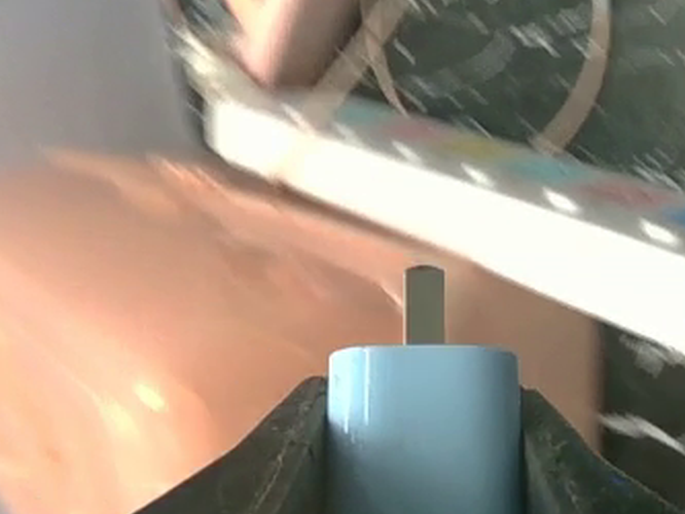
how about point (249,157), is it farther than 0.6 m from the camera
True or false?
false
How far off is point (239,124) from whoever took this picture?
0.466 m
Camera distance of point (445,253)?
0.344 m
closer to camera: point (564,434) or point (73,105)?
point (564,434)
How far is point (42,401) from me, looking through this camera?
0.418 m
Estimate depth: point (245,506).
0.091 m
